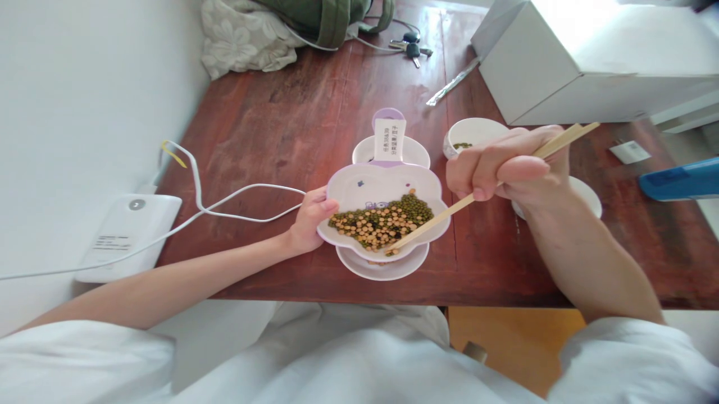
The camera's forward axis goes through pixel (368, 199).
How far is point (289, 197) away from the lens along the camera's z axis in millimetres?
288

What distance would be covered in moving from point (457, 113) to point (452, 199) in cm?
25.4

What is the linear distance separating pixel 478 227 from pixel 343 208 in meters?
0.24

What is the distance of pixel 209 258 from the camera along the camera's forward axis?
21.3 centimetres

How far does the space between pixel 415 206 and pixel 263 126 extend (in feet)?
1.08

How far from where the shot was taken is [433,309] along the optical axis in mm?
416

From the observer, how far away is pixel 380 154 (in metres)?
0.17

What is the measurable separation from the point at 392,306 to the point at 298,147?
476 millimetres

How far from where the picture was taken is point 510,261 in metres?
0.29

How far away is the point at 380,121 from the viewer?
166mm

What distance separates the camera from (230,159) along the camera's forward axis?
30.0 centimetres

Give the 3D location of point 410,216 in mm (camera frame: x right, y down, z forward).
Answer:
(52, 29, 223)

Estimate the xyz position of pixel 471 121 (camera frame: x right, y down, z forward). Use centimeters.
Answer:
(17.4, -17.4, 30.0)

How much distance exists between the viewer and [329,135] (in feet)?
1.09

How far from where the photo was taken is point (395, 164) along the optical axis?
0.18 m

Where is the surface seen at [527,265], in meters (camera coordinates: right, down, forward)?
(0.261, 0.147, 0.292)

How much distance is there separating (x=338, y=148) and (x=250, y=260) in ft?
0.87
